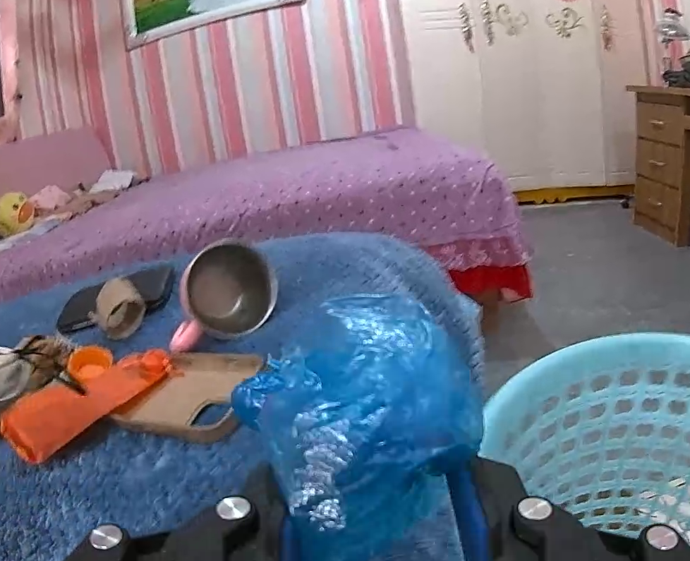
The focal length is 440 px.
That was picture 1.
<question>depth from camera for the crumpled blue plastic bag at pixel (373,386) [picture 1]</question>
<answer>The camera is separated from the crumpled blue plastic bag at pixel (373,386) by 0.09 m.</answer>
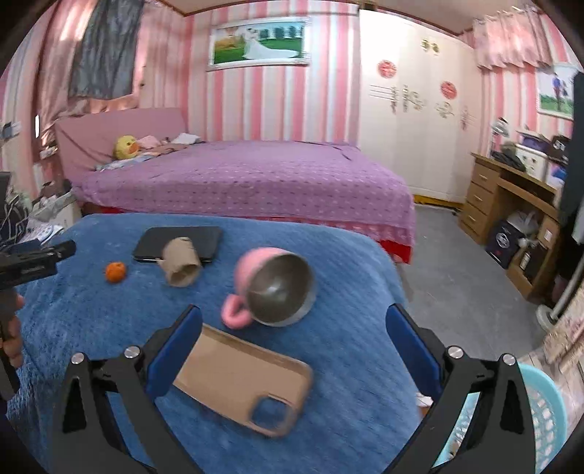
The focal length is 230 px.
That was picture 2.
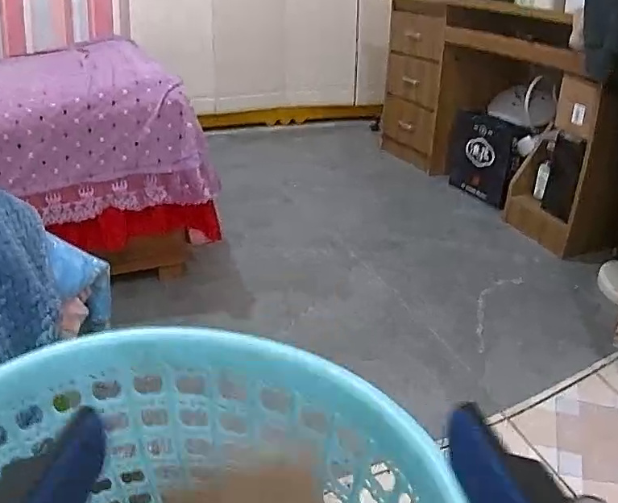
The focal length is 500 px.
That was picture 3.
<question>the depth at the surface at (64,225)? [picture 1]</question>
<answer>The depth of the surface at (64,225) is 1.66 m.</answer>
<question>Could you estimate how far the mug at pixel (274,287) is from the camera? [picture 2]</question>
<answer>From where the picture was taken, the mug at pixel (274,287) is about 0.27 m away.</answer>
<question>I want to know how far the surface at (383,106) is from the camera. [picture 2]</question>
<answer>The surface at (383,106) sits 1.82 m from the camera.</answer>
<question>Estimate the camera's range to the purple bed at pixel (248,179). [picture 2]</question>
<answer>The depth of the purple bed at pixel (248,179) is 0.92 m.</answer>
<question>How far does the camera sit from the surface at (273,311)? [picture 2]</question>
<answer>The estimated depth of the surface at (273,311) from the camera is 0.24 m.</answer>
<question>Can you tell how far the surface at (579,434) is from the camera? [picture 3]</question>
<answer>From where the picture was taken, the surface at (579,434) is about 0.81 m away.</answer>
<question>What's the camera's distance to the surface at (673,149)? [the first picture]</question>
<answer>From where the picture was taken, the surface at (673,149) is about 1.48 m away.</answer>
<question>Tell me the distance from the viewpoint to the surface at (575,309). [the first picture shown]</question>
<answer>From the lens, the surface at (575,309) is about 1.25 m away.</answer>
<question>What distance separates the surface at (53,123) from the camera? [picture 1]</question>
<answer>The surface at (53,123) lies at roughly 2.37 m from the camera.</answer>
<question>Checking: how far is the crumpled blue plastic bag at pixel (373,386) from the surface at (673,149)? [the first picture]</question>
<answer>The estimated distance from the surface at (673,149) to the crumpled blue plastic bag at pixel (373,386) is 2.11 m.</answer>
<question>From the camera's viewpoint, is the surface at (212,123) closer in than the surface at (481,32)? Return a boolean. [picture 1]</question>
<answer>False</answer>
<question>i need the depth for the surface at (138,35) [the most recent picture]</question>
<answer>Along the camera's viewing axis, the surface at (138,35) is 2.08 m out.</answer>
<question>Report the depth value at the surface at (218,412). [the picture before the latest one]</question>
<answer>Along the camera's viewing axis, the surface at (218,412) is 0.13 m out.</answer>
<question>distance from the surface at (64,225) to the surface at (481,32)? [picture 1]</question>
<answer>The distance separating the surface at (64,225) and the surface at (481,32) is roughly 2.34 m.</answer>
